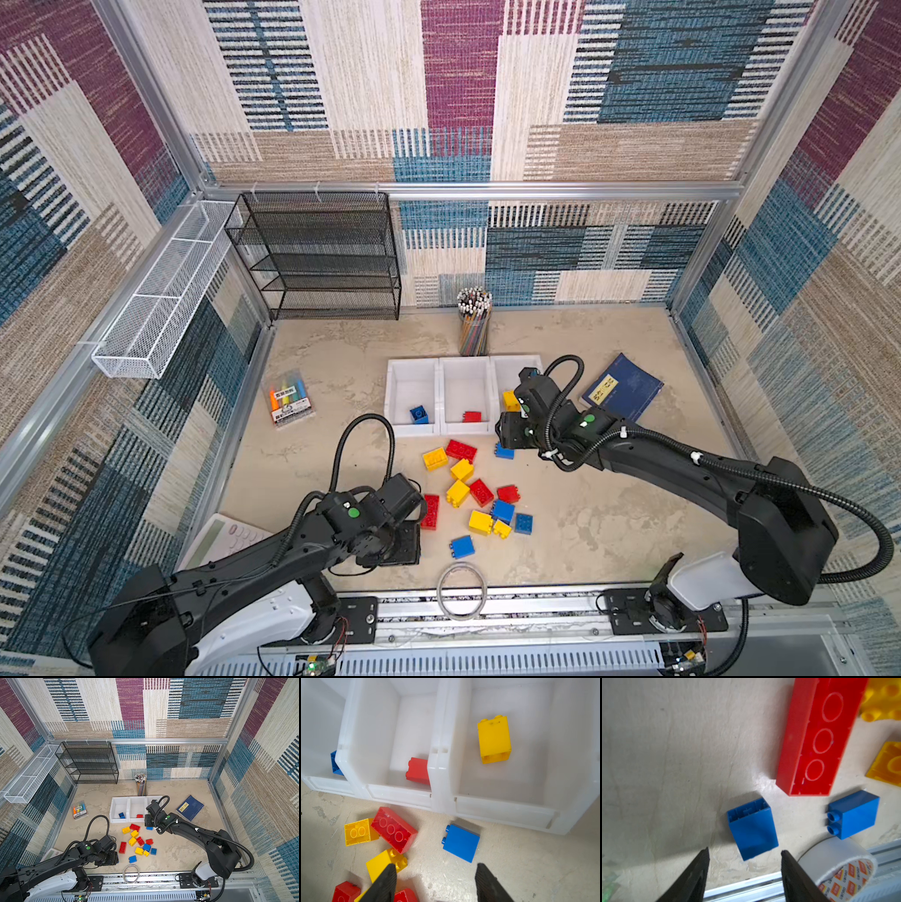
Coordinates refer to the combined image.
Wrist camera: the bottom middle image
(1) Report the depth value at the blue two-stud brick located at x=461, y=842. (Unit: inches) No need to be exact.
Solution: 7in
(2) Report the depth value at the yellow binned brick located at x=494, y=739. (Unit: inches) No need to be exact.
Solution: 7in
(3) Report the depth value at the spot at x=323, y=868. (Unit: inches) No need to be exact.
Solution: 10in
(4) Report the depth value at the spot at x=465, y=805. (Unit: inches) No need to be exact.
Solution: 6in
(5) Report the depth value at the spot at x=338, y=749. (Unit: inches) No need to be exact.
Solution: 7in
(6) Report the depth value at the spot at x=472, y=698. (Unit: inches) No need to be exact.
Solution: 8in
